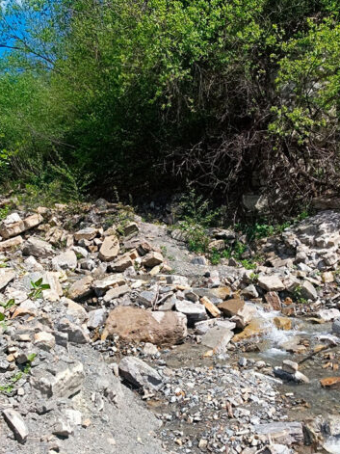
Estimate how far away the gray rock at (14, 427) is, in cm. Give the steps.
Edges: (5, 408), (24, 441)
Physical size ≈ 29.0 cm
Size in pixels = √((24 - 5)² + (441 - 408)²) = 38 px
Focal length ≈ 420 px
Depth = focal length × physical size / size in pixels = 420 × 29.0 / 38 = 320.5 cm
